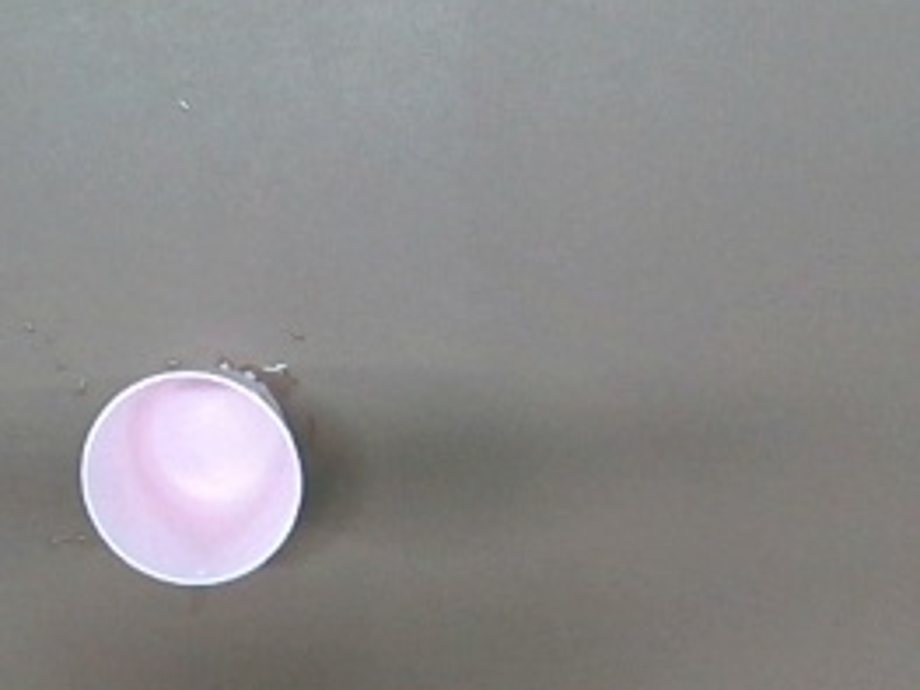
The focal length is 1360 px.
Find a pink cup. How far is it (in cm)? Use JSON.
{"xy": [190, 471], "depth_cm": 52.9}
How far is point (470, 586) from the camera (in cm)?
57.5
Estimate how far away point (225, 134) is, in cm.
52.2
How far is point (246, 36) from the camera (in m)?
0.51
